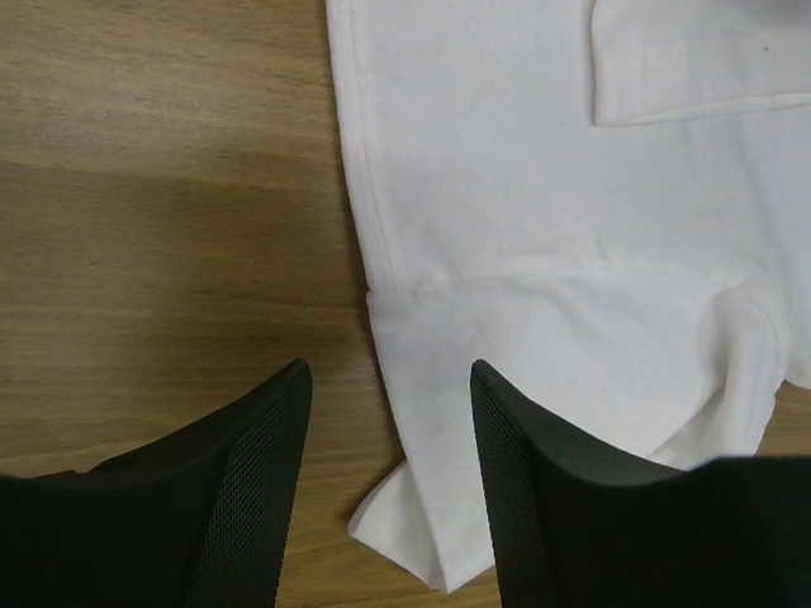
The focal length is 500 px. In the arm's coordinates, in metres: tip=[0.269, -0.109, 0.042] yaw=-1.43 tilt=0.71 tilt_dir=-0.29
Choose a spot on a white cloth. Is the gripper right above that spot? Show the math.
White cloth: pixel (621, 266)
Spot straight below the gripper: (360, 341)
Gap right in the picture ≈ 0.113 m
Gap up in the picture ≈ 0.022 m
Picture right, in the arm's axes = (cos(yaw), sin(yaw)) = (cos(-1.43), sin(-1.43)) = (0.140, -0.990)
Picture up, in the arm's axes = (-sin(yaw), cos(yaw)) = (0.990, 0.140)
Move = gap right * picture right + gap up * picture up = 0.113 * (0.140, -0.990) + 0.022 * (0.990, 0.140) = (0.038, -0.109) m
Target = tip + move = (0.269, -0.109) + (0.038, -0.109) = (0.307, -0.218) m
Length of the move = sqrt(0.038^2 + (-0.109)^2) = 0.115 m
Lined up (within 0.02 m)? 0.115 >= 0.02, so no
